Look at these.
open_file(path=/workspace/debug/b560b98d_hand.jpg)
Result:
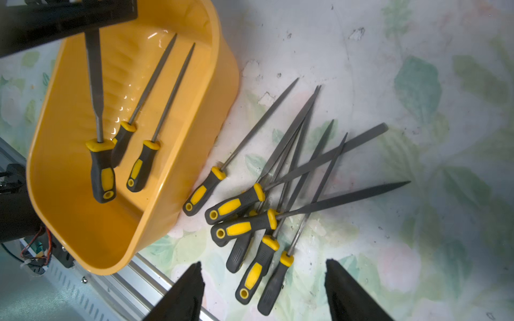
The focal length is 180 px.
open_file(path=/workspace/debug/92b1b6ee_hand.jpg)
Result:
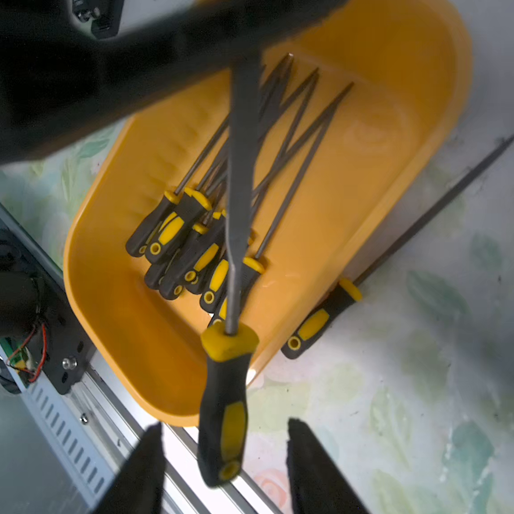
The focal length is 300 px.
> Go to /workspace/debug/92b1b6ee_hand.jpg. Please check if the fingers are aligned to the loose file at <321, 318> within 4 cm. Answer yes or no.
No.
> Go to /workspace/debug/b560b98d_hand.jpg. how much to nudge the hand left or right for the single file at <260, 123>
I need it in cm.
0.2 cm right.
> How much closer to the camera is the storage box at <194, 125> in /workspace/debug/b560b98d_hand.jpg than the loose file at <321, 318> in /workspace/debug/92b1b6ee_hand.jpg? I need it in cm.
5.2 cm.
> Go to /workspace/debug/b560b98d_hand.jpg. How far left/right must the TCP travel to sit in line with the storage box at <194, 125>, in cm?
4.9 cm left.
